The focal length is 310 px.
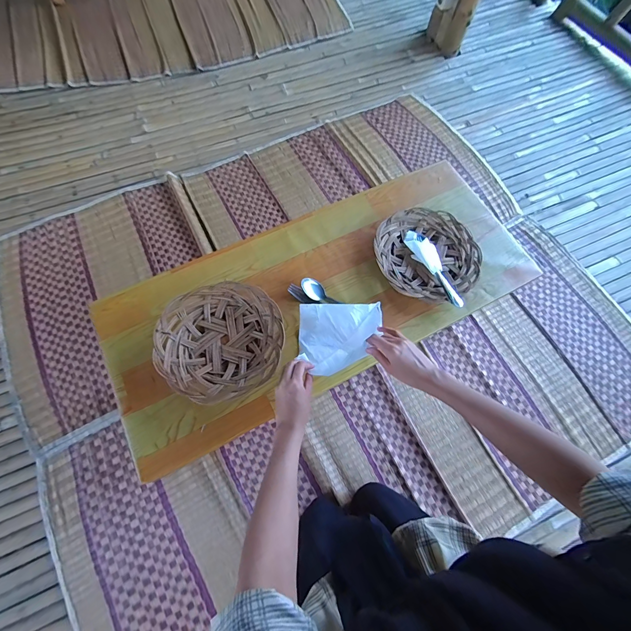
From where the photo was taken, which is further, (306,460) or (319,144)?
(319,144)

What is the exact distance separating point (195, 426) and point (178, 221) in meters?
0.784

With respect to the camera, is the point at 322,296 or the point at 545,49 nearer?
the point at 322,296

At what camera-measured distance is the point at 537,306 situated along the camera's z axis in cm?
100.7

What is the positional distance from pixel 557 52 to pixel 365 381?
184.3 cm

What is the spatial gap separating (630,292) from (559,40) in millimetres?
1335

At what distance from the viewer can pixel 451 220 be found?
72.0cm

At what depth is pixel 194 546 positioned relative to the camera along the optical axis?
75.6 cm

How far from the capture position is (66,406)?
85.3 cm

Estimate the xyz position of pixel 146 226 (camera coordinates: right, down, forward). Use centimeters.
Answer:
(-58.9, -31.0, 106.8)

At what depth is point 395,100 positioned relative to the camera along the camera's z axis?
4.335 ft

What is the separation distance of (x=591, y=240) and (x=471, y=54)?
1050mm

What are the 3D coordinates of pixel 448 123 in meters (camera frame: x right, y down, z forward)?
(0.554, -0.800, 1.276)

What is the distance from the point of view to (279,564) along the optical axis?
0.321 m

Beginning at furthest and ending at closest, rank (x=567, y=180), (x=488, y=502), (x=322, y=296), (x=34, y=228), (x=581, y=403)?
(x=567, y=180), (x=34, y=228), (x=581, y=403), (x=488, y=502), (x=322, y=296)

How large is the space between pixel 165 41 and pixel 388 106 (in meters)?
1.070

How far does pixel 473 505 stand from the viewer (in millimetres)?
807

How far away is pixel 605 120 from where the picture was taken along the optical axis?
1280 mm

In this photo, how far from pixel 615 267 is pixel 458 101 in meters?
0.909

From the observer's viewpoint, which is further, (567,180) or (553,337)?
(567,180)

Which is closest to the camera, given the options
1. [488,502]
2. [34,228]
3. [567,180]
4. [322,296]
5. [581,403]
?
[322,296]

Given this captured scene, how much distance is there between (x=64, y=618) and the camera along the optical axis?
72.6cm

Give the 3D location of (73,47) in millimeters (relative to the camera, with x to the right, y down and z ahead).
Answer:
(-1081, -1199, 1369)
